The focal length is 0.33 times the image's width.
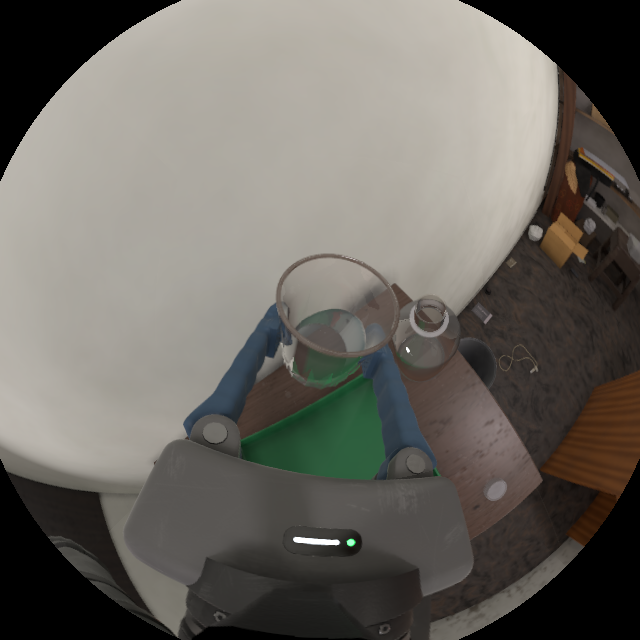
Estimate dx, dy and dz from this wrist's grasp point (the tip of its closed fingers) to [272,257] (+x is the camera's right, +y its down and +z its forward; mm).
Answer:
(-54, -75, 33)

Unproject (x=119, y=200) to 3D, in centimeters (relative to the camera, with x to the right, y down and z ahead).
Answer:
(-15.1, -9.0, 8.7)

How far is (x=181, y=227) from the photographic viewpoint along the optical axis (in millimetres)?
136

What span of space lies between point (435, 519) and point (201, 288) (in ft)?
0.77

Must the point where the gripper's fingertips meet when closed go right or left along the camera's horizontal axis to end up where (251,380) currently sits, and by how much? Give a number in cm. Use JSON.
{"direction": "left", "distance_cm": 4.1}

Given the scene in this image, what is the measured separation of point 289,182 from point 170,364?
256 mm

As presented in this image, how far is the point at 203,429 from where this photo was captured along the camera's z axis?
5.9 centimetres

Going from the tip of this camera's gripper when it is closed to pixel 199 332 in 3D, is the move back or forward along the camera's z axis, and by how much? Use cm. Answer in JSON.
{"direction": "forward", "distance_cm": 4.4}

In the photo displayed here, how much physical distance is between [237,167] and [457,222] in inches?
17.38

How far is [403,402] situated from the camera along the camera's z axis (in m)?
0.10

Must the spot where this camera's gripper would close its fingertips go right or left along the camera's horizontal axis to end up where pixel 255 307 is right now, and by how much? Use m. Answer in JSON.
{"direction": "left", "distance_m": 0.082}

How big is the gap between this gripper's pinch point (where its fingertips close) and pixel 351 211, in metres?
0.14

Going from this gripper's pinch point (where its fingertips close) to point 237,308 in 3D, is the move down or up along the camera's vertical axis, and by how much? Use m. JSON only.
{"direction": "up", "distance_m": 0.022}

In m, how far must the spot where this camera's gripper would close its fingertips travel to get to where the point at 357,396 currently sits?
0.15

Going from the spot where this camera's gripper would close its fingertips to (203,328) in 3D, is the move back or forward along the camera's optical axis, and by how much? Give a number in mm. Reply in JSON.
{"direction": "forward", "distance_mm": 43}

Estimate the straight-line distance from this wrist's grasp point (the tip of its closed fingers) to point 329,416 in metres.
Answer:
0.17

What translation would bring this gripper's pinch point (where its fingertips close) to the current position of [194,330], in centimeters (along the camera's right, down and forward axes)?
(-15.0, 0.3, 3.8)

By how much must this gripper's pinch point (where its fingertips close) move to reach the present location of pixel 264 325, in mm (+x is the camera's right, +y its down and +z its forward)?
(-42, -5, -38)

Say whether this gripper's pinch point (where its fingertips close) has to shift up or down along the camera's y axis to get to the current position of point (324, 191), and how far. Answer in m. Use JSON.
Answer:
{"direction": "up", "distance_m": 0.138}

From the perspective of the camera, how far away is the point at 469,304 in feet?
3.21
